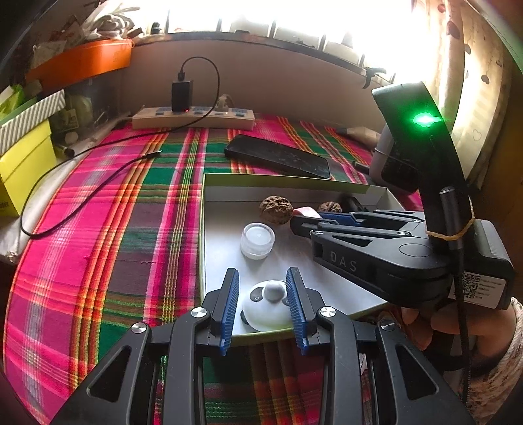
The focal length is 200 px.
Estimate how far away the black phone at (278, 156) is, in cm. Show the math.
True size: about 16.0 cm
Endpoints: (228, 143), (330, 171)
Apparent size = sqrt((330 - 228)^2 + (171 - 143)^2) = 106 px
Distance from the camera = focal length * true size / apparent size = 200 * 16.0 / 106 = 30.2 cm
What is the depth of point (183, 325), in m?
0.070
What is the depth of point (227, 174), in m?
0.187
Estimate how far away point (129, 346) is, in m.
0.054
